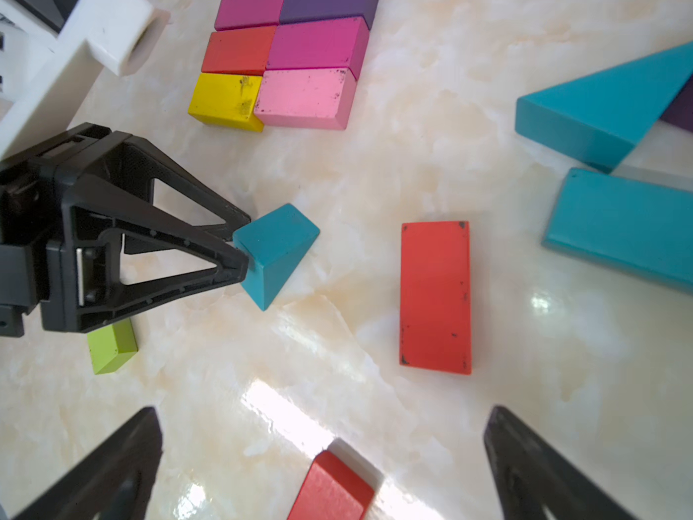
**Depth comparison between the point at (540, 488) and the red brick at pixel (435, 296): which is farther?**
The red brick at pixel (435, 296)

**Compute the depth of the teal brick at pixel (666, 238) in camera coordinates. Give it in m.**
0.125 m

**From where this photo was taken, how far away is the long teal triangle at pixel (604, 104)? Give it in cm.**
12.3 cm

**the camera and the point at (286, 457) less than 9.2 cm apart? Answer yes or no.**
No

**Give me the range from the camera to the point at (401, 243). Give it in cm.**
17.5 cm

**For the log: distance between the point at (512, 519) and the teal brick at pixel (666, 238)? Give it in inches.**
4.1 in

